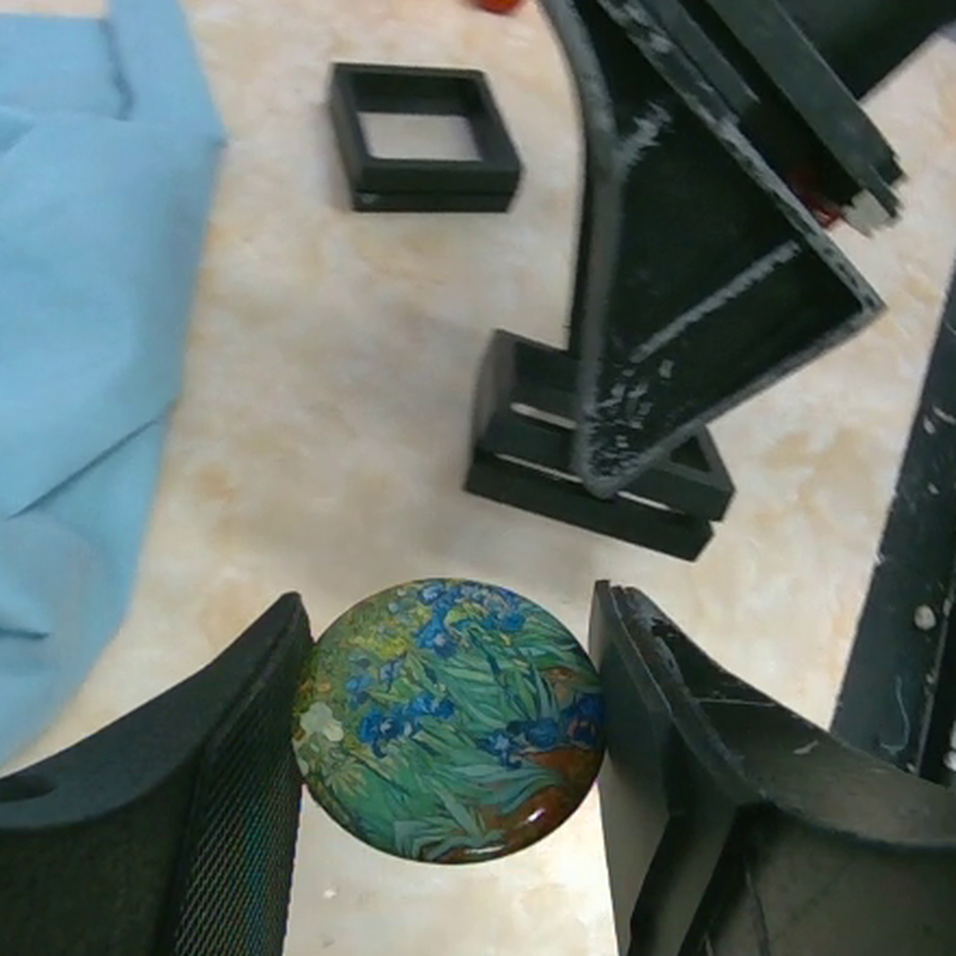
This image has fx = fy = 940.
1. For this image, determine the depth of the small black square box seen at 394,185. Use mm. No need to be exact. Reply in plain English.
Maybe 372 millimetres.
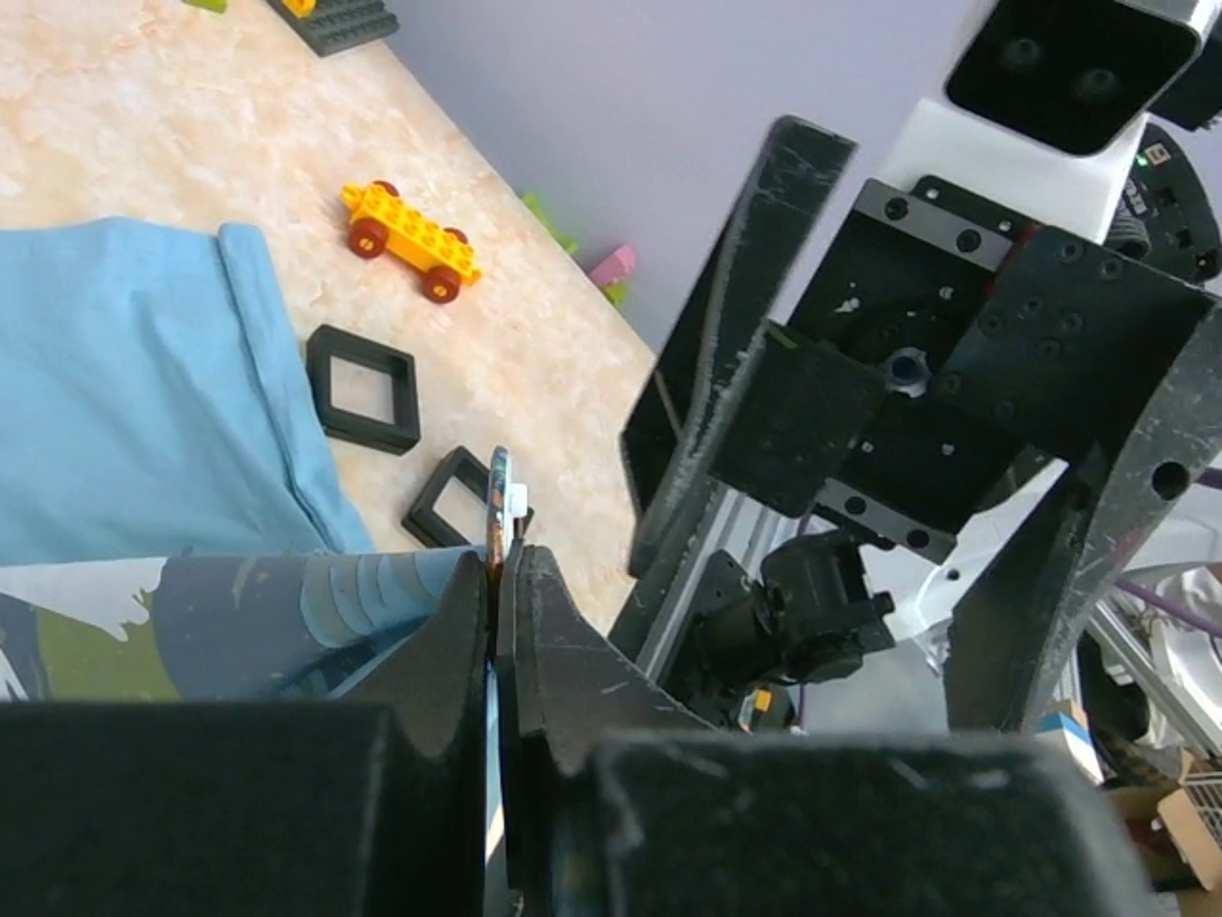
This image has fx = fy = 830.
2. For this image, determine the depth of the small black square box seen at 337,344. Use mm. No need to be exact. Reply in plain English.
Maybe 532 millimetres.
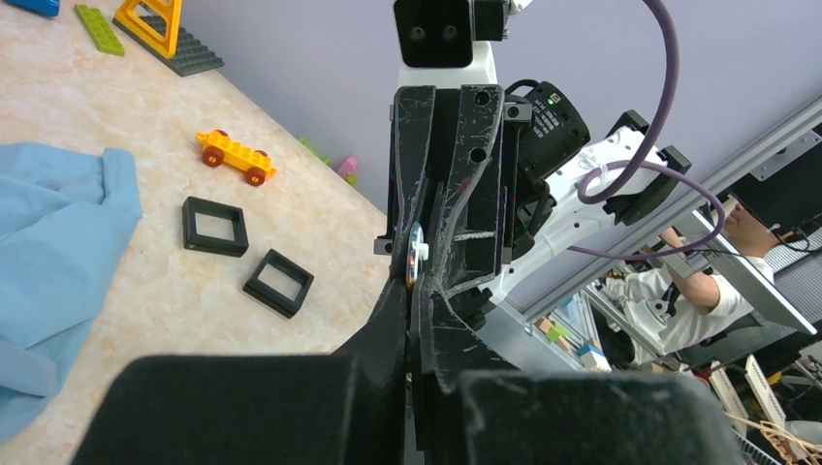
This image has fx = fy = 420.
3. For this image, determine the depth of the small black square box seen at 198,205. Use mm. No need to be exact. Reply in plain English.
Maybe 521 millimetres.
